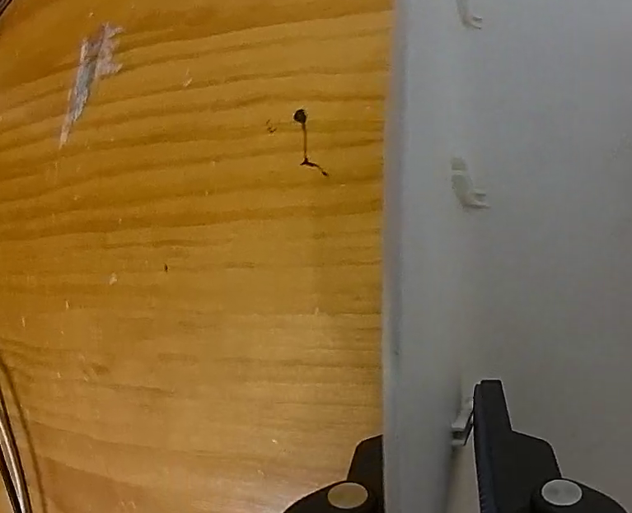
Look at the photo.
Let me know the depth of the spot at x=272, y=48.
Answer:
~17.0 cm
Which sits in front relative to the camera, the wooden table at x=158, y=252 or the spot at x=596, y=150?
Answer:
the spot at x=596, y=150
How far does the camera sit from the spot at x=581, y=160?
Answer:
~12.5 cm
